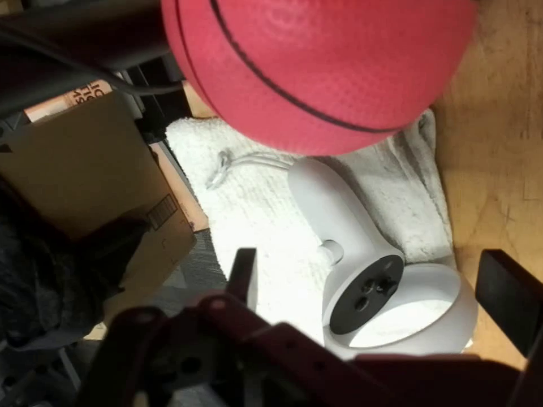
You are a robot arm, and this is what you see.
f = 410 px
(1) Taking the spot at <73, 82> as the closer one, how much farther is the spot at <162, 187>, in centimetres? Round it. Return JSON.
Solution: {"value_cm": 67}
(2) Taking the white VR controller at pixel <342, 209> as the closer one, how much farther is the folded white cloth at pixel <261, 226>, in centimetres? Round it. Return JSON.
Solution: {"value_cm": 6}
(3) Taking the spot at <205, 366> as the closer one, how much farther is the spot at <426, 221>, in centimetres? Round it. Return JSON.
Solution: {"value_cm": 14}
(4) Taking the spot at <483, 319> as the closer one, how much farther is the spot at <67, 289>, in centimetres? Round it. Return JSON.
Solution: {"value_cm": 31}
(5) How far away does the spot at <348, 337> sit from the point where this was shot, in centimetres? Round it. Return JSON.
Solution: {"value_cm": 27}
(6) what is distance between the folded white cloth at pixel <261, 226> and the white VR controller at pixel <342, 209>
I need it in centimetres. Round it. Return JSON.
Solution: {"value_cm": 8}
